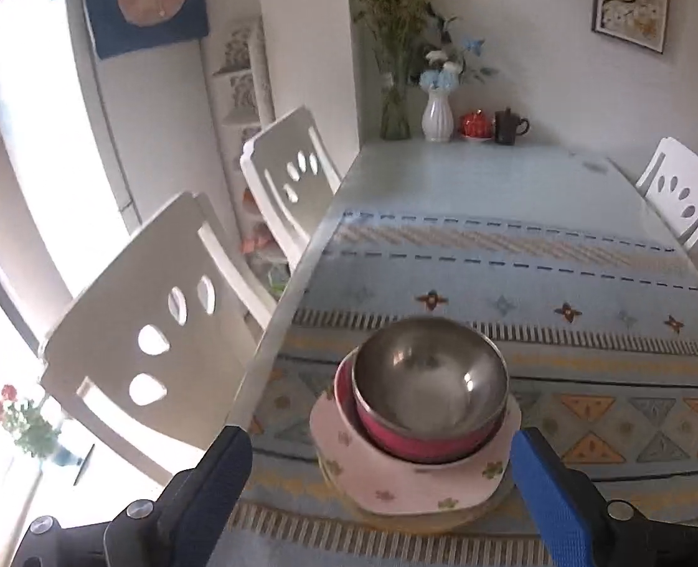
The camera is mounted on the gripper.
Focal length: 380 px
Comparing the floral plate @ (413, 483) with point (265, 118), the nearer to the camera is the floral plate @ (413, 483).
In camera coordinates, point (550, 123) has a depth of 40 inches.
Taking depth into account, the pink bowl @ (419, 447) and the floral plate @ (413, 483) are 3 inches apart.
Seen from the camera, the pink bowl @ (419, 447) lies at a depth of 9 inches.
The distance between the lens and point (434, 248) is 24 inches.
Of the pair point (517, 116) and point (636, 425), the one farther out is point (517, 116).
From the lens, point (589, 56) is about 33 inches away.
